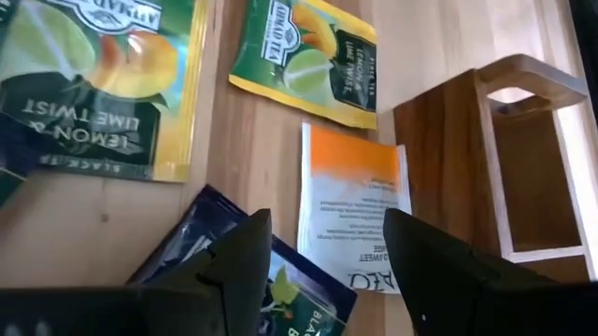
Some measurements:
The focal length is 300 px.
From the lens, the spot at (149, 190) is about 105 millimeters away.
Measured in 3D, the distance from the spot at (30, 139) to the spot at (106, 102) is 24 millimeters.
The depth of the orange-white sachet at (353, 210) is 143 millimeters.
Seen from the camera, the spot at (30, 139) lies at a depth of 87 millimeters.
